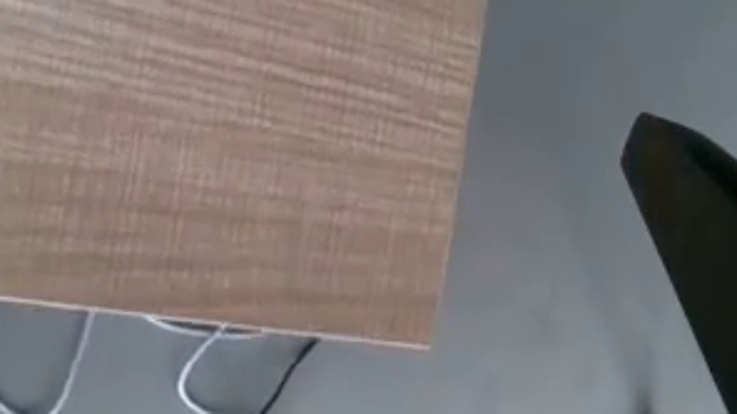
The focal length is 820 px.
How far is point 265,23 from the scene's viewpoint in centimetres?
23.5

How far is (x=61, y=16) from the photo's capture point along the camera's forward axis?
20.1 centimetres

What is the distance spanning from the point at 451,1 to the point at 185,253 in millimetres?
122

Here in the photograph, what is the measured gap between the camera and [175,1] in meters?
0.219

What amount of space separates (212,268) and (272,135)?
4.3 cm

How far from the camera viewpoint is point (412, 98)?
0.265 metres

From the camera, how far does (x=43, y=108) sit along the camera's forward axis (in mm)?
199

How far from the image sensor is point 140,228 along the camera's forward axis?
0.703ft

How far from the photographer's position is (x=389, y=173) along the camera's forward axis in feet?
0.856

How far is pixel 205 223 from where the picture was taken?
8.88 inches

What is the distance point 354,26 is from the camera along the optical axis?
0.253 metres

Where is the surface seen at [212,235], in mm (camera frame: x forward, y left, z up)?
(227, 44, -8)

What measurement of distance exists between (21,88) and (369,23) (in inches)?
4.31

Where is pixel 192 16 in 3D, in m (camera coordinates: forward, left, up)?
(0.222, 0.049, 0.053)

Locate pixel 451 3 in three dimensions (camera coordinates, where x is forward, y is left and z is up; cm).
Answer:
(27.3, -2.6, 6.7)
